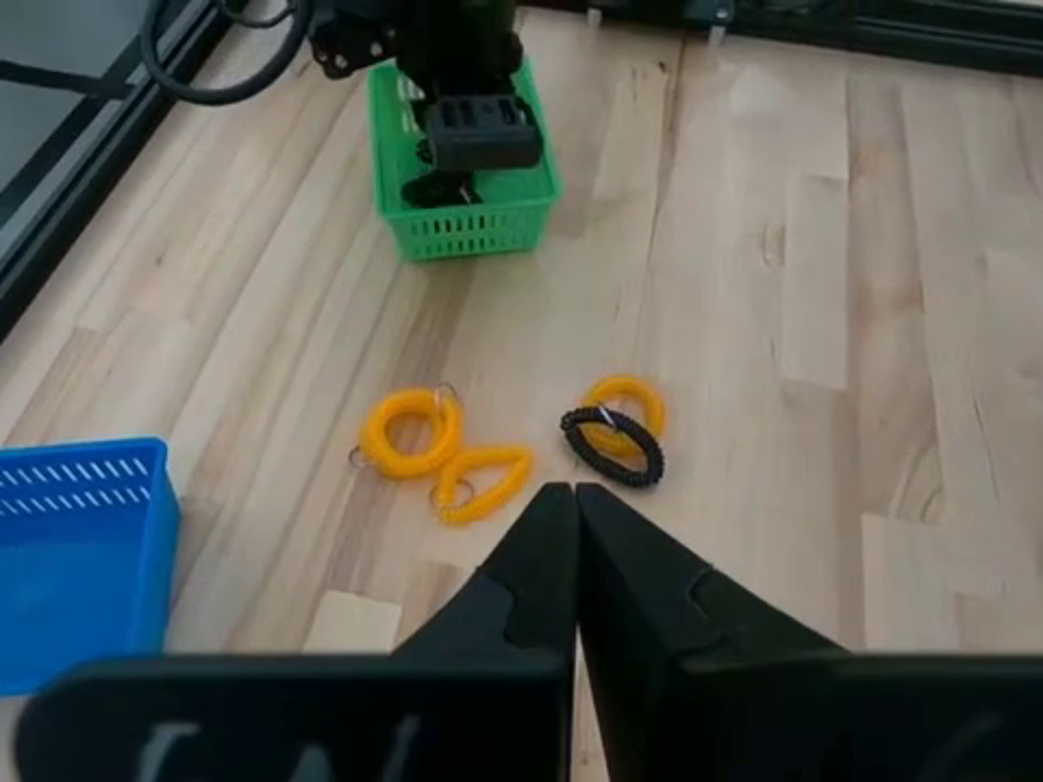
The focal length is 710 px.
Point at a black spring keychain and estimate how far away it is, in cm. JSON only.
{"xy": [639, 478], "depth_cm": 38.8}
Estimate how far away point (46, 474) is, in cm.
34.9
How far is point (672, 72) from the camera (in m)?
0.592
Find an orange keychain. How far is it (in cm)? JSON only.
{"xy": [616, 387], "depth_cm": 42.2}
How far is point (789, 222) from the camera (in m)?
0.503
